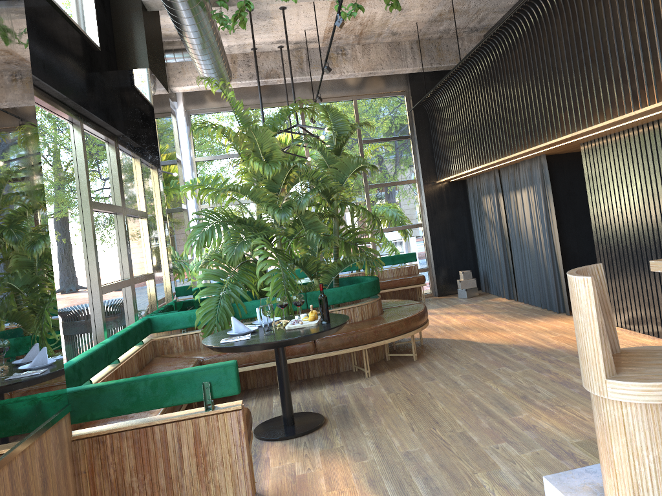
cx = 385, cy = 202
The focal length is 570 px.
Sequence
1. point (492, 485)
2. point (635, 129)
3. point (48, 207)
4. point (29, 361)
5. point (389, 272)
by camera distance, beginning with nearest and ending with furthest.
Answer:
point (29, 361) < point (492, 485) < point (48, 207) < point (635, 129) < point (389, 272)

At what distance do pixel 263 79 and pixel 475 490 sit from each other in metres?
7.59

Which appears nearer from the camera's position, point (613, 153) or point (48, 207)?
point (48, 207)

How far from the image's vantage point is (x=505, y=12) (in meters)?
8.96

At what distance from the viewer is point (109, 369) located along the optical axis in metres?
4.20

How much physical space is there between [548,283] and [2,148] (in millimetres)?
6462

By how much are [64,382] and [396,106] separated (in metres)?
8.44

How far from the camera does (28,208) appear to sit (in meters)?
2.55

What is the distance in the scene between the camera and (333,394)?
16.5 ft

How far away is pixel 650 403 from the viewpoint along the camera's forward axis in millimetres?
2172

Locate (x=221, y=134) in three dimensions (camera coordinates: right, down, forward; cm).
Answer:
(-187, -77, 651)

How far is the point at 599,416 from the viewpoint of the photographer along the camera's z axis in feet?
7.72

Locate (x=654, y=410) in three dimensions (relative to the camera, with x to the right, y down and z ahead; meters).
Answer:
(1.02, 0.79, 2.17)

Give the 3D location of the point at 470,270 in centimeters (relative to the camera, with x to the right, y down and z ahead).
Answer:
(143, 116, 969)

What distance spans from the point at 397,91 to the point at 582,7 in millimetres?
5540

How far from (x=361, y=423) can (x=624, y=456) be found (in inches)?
91.7

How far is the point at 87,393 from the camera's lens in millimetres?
2733

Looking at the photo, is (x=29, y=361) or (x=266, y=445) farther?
(x=266, y=445)

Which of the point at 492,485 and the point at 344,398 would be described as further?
the point at 344,398

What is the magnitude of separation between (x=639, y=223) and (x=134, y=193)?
16.1 ft

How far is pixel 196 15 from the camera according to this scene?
5207 mm

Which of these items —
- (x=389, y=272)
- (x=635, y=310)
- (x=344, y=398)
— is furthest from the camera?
(x=389, y=272)

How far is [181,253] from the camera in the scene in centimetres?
627
